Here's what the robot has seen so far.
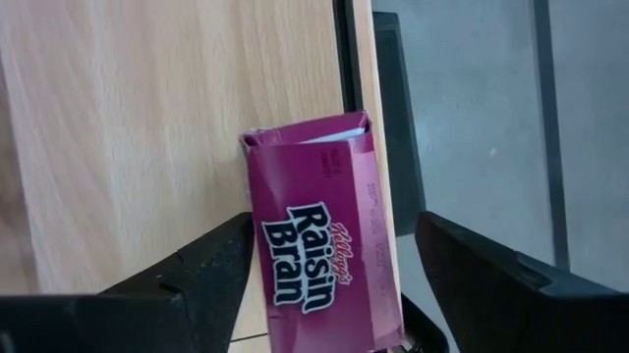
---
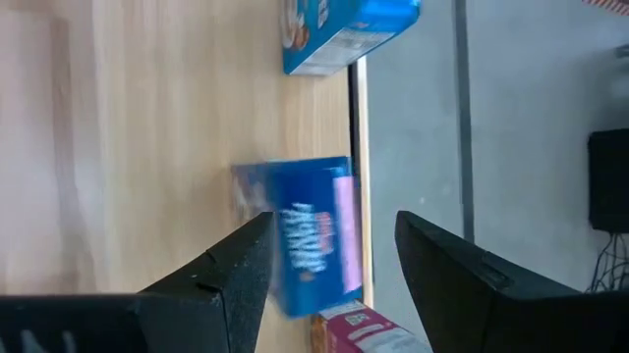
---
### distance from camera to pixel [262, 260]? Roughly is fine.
86 millimeters.

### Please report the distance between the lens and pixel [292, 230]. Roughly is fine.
142 millimeters.

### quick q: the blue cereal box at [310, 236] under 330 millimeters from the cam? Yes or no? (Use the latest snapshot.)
Yes.

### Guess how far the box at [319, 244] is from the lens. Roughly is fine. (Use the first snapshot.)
89 millimeters.

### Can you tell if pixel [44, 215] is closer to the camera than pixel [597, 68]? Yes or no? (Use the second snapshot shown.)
Yes.

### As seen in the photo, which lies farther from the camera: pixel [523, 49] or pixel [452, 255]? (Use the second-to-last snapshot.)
Pixel [523, 49].

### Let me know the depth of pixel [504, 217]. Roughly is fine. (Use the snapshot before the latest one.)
1254 millimeters.

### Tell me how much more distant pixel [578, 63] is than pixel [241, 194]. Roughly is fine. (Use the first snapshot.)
1102 millimeters.

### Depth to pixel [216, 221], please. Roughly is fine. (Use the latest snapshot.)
249 millimeters.

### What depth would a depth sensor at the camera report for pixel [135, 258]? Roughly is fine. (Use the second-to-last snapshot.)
196 millimeters.

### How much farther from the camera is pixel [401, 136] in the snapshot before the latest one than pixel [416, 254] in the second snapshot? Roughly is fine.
537 millimeters.

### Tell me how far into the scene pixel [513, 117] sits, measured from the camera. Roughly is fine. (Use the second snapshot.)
1678 millimeters.

